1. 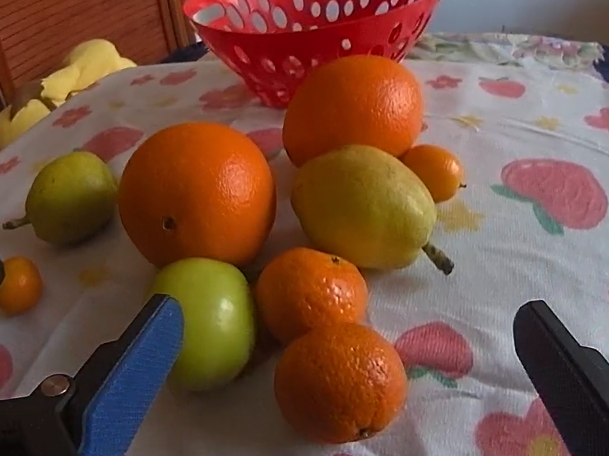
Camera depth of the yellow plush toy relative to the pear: farther.
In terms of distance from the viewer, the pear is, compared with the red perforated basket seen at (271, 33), closer.
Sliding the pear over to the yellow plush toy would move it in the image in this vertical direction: up.
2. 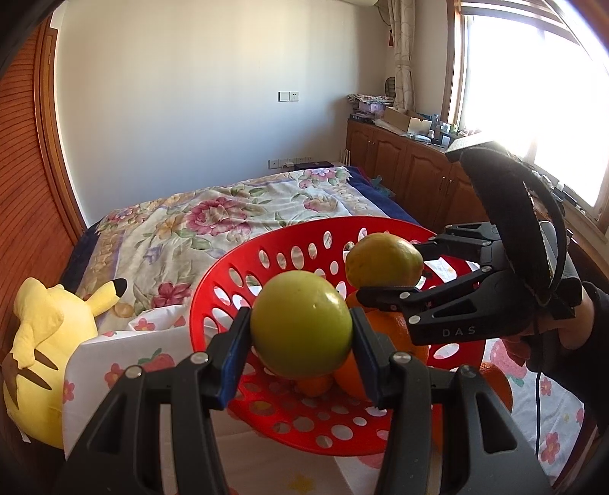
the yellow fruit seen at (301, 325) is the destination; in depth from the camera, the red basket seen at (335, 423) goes closer
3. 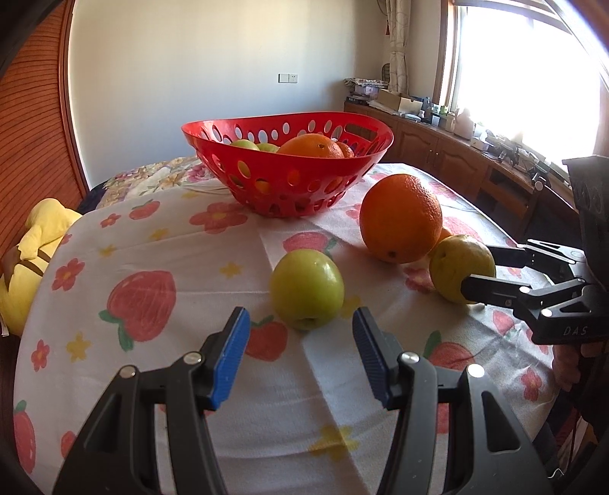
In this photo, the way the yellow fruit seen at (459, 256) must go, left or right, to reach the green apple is left.
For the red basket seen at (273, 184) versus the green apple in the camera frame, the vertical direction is up.
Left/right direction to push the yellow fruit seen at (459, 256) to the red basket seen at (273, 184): left.
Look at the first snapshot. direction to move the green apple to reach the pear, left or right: right
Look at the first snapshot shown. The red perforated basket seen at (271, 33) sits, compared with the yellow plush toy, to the right in the photo.
